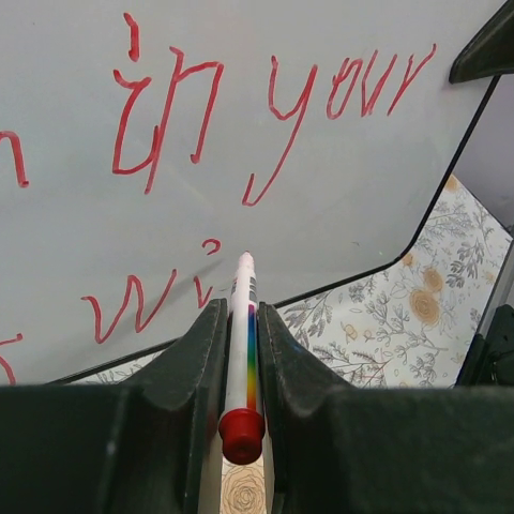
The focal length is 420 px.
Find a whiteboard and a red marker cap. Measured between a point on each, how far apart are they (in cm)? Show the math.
Whiteboard: at (109, 147), depth ≈ 15.5 cm
Red marker cap: at (242, 427), depth ≈ 8.7 cm
Offset in the image plane ≈ 9.2 cm
Depth offset = 15.5 - 8.7 = 6.8 cm
Distance = sqrt(offset in the image plane^2 + depth offset^2) = sqrt(9.2^2 + 6.8^2) = 11.4 cm
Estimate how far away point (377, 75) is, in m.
0.199
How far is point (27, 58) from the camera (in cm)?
12.4
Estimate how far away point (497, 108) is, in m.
0.540
